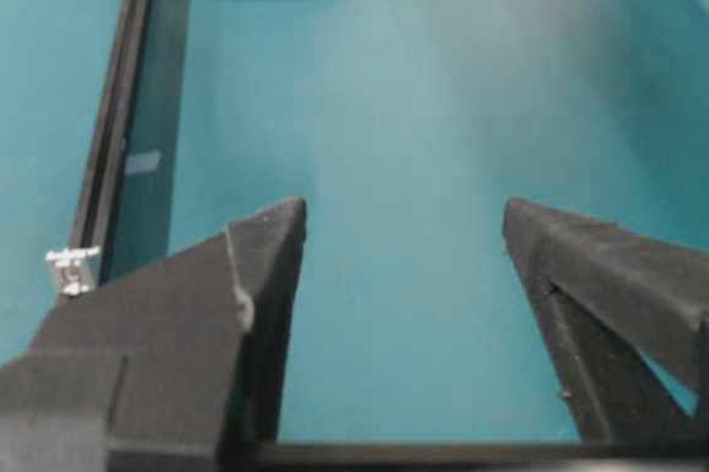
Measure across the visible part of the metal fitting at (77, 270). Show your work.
Physical size: about 2.1 cm
Opposite edges: (51, 272), (96, 270)
Size in the image = sqrt((96 - 51)^2 + (272 - 270)^2) = 45 px
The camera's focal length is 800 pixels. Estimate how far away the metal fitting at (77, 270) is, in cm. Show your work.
Distance = focal length * physical size / size in the image = 800 * 2.1 / 45 = 37.3 cm
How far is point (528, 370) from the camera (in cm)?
41.6
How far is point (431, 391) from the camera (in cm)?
40.7
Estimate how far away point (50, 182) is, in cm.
52.6
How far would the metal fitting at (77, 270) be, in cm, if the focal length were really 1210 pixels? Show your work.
Distance = focal length * physical size / size in the image = 1210 * 2.1 / 45 = 56.5 cm
